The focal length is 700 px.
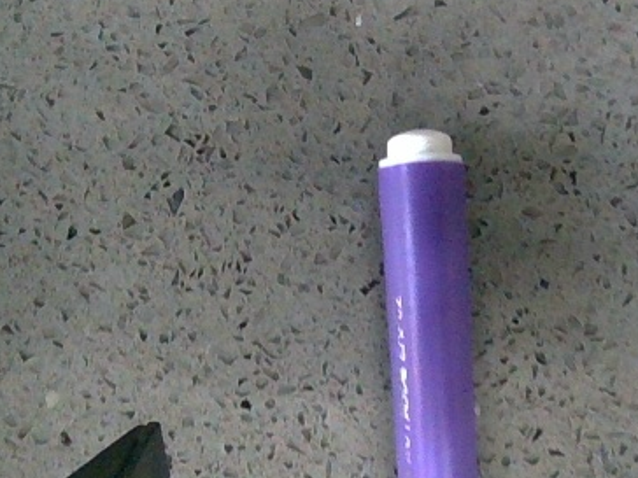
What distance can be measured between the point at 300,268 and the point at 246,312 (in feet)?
0.045

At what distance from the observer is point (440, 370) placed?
128 mm

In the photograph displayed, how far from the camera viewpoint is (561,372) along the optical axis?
0.136 m

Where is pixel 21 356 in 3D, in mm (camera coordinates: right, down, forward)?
(-59, 23, 142)

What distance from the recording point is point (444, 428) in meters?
0.127

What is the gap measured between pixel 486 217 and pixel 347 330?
35mm

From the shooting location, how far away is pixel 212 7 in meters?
0.142

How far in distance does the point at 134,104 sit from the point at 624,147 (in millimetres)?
97

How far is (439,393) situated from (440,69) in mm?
63

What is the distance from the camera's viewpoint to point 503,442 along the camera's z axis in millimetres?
136

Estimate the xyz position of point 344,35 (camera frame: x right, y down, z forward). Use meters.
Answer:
(0.005, -0.039, 0.140)

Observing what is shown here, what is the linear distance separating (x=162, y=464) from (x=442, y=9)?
9.8cm

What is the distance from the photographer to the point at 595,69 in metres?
0.137

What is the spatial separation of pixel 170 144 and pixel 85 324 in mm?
39

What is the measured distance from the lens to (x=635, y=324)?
5.32 inches

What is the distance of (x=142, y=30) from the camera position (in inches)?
5.61

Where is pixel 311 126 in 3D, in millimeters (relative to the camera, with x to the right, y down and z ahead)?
(-1, -22, 140)

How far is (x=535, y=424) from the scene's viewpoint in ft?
0.445
